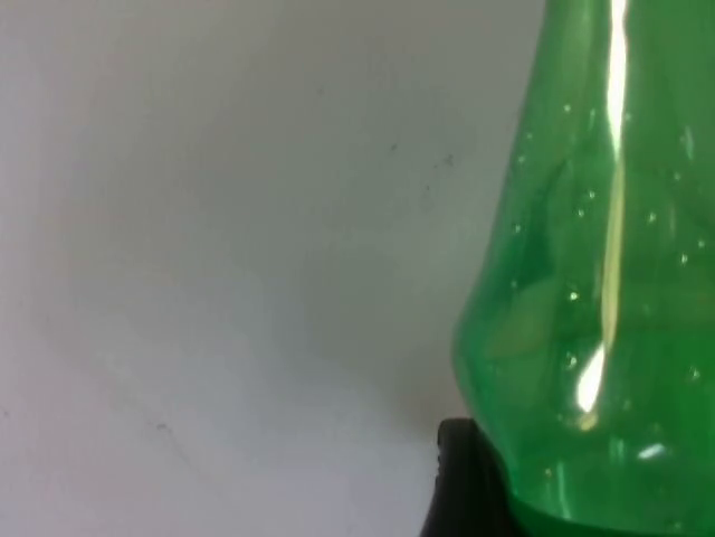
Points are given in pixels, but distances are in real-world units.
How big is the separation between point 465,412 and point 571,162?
0.167ft

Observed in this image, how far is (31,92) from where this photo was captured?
0.112 m

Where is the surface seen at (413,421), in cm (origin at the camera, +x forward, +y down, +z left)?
(13.5, 2.8, -1.0)

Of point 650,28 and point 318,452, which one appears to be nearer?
point 650,28

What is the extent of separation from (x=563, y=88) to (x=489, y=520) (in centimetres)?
7.3

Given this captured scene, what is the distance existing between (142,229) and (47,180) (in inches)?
0.67

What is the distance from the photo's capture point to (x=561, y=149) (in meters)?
0.121

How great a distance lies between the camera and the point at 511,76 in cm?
11.8

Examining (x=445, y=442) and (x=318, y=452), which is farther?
(x=318, y=452)

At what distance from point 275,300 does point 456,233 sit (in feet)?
0.116

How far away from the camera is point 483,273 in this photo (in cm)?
12.7

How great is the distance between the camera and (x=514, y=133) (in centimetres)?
12.0

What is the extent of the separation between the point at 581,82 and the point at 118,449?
107 mm

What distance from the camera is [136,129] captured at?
0.115 m

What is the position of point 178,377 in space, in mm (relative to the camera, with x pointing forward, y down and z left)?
(128, 18, 34)

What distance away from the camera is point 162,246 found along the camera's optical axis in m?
0.121

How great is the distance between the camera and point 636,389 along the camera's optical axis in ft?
0.429

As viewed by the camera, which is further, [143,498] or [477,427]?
[143,498]

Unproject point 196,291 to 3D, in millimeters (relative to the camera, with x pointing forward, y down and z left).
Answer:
(124, 2, 30)

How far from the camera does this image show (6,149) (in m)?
0.114

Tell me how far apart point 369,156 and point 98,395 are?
0.066 metres
